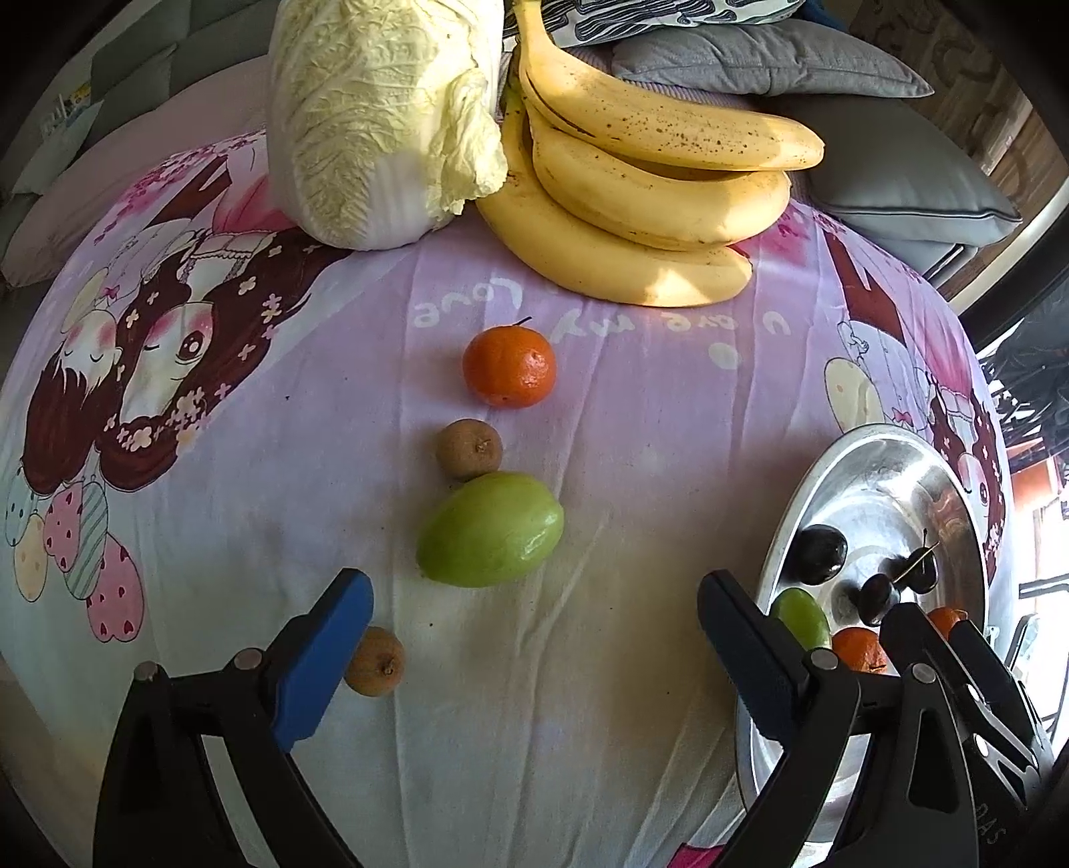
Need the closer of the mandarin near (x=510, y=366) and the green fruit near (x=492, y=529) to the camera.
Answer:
Of the mandarin near (x=510, y=366) and the green fruit near (x=492, y=529), the camera is closer to the green fruit.
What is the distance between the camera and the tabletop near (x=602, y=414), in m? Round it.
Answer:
The distance from the camera to the tabletop near (x=602, y=414) is 0.18 m.
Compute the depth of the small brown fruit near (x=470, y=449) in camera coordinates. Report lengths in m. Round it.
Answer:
The camera sees the small brown fruit near (x=470, y=449) at a depth of 0.15 m.
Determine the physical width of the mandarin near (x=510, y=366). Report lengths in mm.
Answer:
The mandarin near (x=510, y=366) measures 37 mm across.
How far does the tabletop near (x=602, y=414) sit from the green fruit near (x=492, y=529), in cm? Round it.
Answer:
Taking depth into account, the green fruit near (x=492, y=529) and the tabletop near (x=602, y=414) are 8 cm apart.
